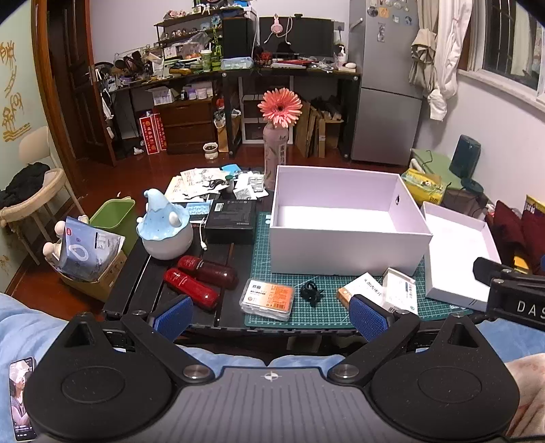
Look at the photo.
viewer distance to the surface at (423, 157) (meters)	1.253
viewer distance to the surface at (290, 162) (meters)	1.916
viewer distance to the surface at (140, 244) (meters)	0.528
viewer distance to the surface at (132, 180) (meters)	1.794
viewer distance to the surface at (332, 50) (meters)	1.645
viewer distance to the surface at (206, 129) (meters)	1.900
